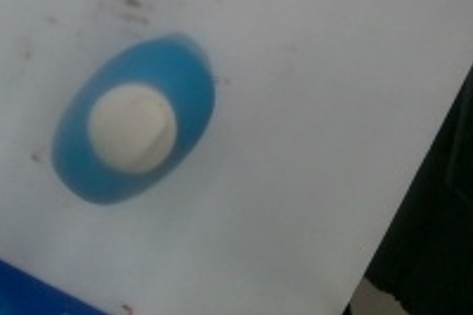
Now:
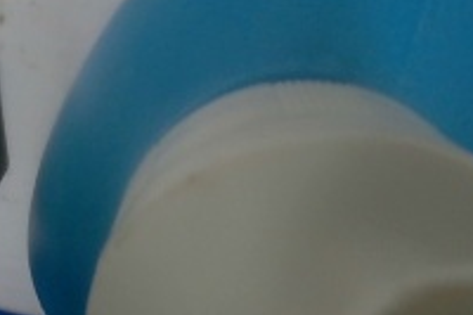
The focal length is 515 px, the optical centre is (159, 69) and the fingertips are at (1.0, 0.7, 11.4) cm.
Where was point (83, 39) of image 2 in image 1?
[73, 80]
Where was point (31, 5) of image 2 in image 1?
[49, 53]
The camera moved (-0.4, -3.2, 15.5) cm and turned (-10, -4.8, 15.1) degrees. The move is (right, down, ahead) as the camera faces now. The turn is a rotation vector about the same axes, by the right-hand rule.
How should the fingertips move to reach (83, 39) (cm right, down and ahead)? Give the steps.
In image 1: (73, 80)
Lens distortion: small
Without the rotation = (73, 80) rotated by (10, 4.8, -15.1) degrees = (110, 7)
Shift in y = 7 - 39 = -32 px
Pixels from centre = 7 - 69 = -62 px
Depth = (focal length * move down - pixels from centre * move ahead) / shift = (515 * (-3.2) - (-62) * 15.5) / (-32) = (-1648 - (-961)) / (-32) = -687 / (-32) = 21.5 cm
Right of the camera = (x - centre x) * depth / focal length = (83 - 159) * 21.5 / 515 = -3.2 cm
Down from the camera = (y - centre y) * depth / focal length = (39 - 69) * 21.5 / 515 = -1.3 cm
Offset = (right, down, depth) - fingertips = (-3.2, -1.3, 21.5) - (1.0, 0.7, 11.4) = (-4.2, -2.0, 10.1) cm
Between the fingers? no
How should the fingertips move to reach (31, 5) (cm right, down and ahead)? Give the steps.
In image 1: (49, 53)
Lens distortion: small
Without the rotation = (49, 53) rotated by (10, 4.8, -15.1) degrees = (79, -13)
Shift in x = 79 - 31 = 48 px
Pixels from centre = 79 - 159 = -80 px
Depth = (focal length * move right - pixels from centre * move ahead) / shift = (515 * (-0.4) - (-80) * 15.5) / 48 = (-206 - (-1240)) / 48 = 1034 / 48 = 21.5 cm
Right of the camera = (x - centre x) * depth / focal length = (31 - 159) * 21.5 / 515 = -5.3 cm
Down from the camera = (y - centre y) * depth / focal length = (5 - 69) * 21.5 / 515 = -2.7 cm
Offset = (right, down, depth) - fingertips = (-5.3, -2.7, 21.5) - (1.0, 0.7, 11.4) = (-6.3, -3.4, 10.1) cm
Between the fingers? no
